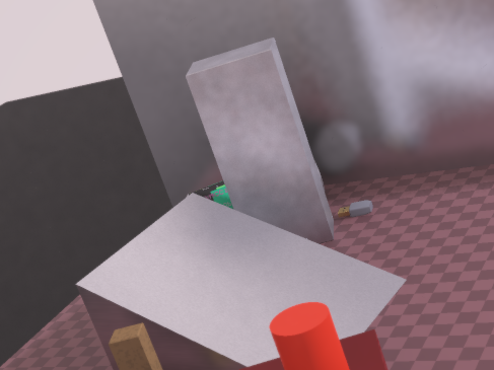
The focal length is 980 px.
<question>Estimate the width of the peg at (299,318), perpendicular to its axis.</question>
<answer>37 mm.</answer>
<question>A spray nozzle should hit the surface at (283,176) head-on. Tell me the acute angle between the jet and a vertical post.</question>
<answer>90 deg.</answer>
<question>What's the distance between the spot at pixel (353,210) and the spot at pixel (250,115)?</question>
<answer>146 mm.</answer>
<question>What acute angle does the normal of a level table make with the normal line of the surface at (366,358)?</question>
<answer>0 deg.</answer>
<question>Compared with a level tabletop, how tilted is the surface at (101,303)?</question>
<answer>89 deg.</answer>
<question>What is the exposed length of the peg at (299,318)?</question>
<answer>48 mm.</answer>
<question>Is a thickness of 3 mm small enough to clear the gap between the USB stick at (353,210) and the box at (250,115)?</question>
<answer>Yes.</answer>
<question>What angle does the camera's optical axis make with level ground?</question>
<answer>18 deg.</answer>
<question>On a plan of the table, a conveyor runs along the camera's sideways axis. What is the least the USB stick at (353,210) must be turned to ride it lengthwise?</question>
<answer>15 deg.</answer>
